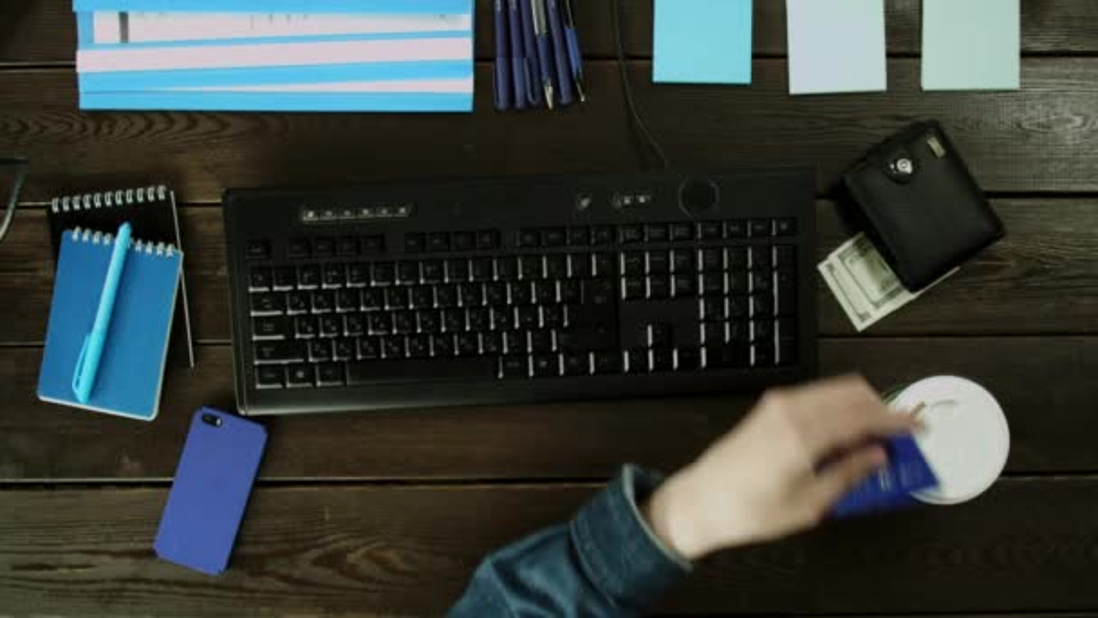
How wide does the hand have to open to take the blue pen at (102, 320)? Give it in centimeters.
1.0 cm
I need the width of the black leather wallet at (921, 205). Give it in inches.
3.6 in
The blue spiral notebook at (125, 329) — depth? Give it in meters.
1.061 m
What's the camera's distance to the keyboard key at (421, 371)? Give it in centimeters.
102.9 cm
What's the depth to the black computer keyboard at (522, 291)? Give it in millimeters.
1025 mm
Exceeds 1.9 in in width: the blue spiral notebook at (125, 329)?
Yes
